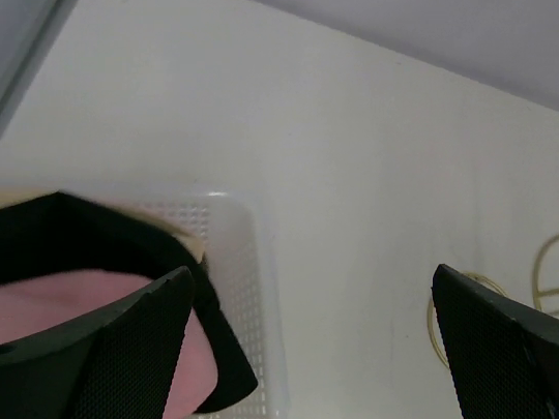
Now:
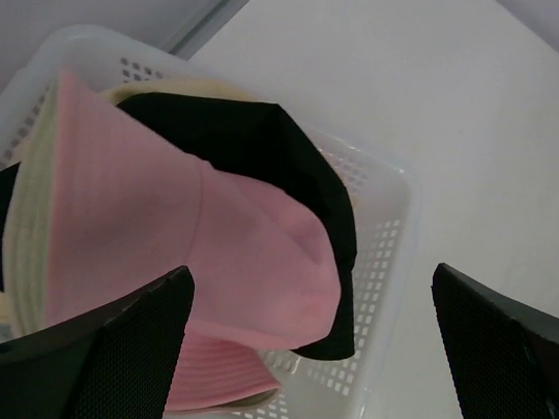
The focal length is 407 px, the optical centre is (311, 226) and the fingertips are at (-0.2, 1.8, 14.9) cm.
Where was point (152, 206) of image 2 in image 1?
out of view
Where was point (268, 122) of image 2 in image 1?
[57, 211]
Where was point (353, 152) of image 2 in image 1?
[181, 198]
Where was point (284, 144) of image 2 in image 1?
[86, 224]
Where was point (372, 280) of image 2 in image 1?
[250, 307]
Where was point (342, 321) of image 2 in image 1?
[228, 362]
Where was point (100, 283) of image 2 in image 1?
out of view
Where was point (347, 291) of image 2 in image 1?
[222, 331]
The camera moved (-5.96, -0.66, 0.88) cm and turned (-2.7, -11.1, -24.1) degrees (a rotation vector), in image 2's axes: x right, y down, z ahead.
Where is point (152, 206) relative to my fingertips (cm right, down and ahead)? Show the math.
Match in image 1: out of view, so can't triangulate
Estimated depth: about 21.1 cm
Right of the camera = (x - centre x) * depth / focal length = (152 - 311) * 21.1 / 407 = -8.2 cm
Down from the camera = (y - centre y) * depth / focal length = (206 - 226) * 21.1 / 407 = -1.0 cm
Offset = (right, down, depth) - fingertips = (-8.2, -1.0, 21.1) - (-0.2, 1.8, 14.9) = (-8.0, -2.8, 6.2) cm
Would closing now pinch that exact spot? no
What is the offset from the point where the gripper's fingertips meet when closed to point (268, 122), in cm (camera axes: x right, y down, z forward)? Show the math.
Match in image 1: (57, 211)
Lens distortion: small
With the camera's turn undone = (57, 211) rotated by (2.7, 11.1, 24.1) degrees = (181, 116)
Shift in x = 181 - 268 = -87 px
Pixels from centre = 181 - 311 = -130 px
Depth = (focal length * move right - pixels from centre * move ahead) / shift = (407 * (-5.96) - (-130) * 0.88) / (-87) = (-2425.72 - (-114.4)) / (-87) = -2311.32 / (-87) = 26.6 cm
Right of the camera = (x - centre x) * depth / focal length = (268 - 311) * 26.6 / 407 = -2.8 cm
Down from the camera = (y - centre y) * depth / focal length = (122 - 226) * 26.6 / 407 = -6.8 cm
Offset = (right, down, depth) - fingertips = (-2.8, -6.8, 26.6) - (-0.2, 1.8, 14.9) = (-2.6, -8.6, 11.7) cm
Would closing now pinch that exact spot? no
